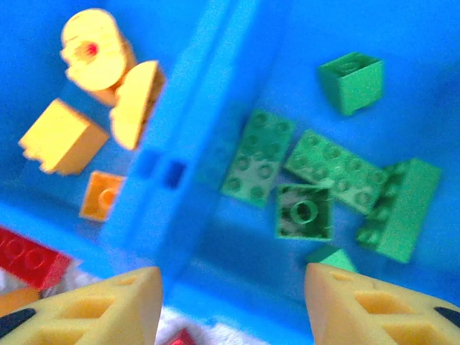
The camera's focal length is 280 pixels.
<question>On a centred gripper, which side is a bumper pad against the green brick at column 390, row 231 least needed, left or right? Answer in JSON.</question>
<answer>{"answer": "left"}</answer>
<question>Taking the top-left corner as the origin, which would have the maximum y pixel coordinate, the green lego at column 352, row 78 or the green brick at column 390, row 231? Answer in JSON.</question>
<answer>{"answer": "the green brick"}</answer>
